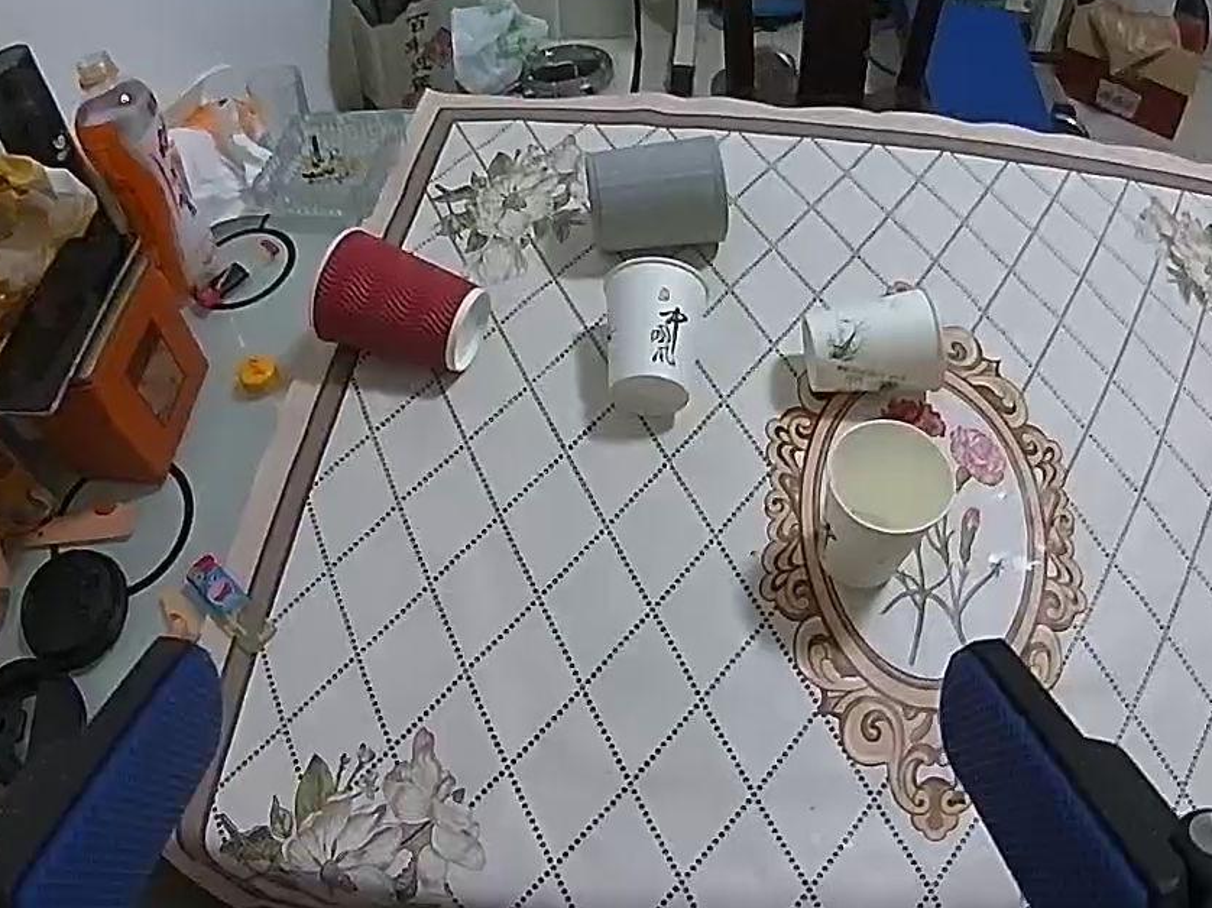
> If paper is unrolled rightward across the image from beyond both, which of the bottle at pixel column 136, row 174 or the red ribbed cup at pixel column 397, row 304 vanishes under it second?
the red ribbed cup
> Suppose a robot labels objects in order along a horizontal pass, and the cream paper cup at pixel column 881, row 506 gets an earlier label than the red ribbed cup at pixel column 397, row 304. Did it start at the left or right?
right
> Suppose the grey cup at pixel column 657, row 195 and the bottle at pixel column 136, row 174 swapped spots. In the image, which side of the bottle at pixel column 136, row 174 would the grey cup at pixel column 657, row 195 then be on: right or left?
left
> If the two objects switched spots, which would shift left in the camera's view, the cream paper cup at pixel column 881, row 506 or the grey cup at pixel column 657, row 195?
the cream paper cup
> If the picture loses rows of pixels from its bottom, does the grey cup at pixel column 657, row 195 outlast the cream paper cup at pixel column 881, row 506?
yes
